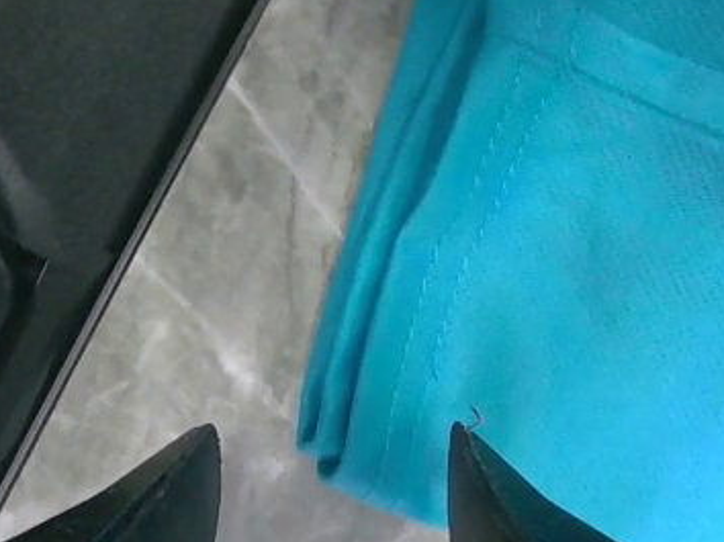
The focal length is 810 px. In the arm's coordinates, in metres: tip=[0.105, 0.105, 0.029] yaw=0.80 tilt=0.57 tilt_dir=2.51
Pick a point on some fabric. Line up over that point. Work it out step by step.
Fabric: pixel (671, 244)
Where the gripper would land: (342, 401)
Gap right in the picture ≈ 0.064 m
Gap up in the picture ≈ 0.034 m
Picture right, in the arm's axes = (cos(yaw), sin(yaw)) = (cos(0.80), sin(0.80)) = (0.697, 0.717)
Picture up, in the arm's axes = (-sin(yaw), cos(yaw)) = (-0.717, 0.697)
Move = gap right × picture right + gap up × picture up = 0.064 × (0.697, 0.717) + 0.034 × (-0.717, 0.697) = (0.020, 0.070) m
Goal = tip + move = (0.105, 0.105) + (0.020, 0.070) = (0.125, 0.175) m
Distance to move = √(0.020² + 0.070²) = 0.073 m
Lined up to begin with (within 0.02 m)? 0.073 ≥ 0.02, so no
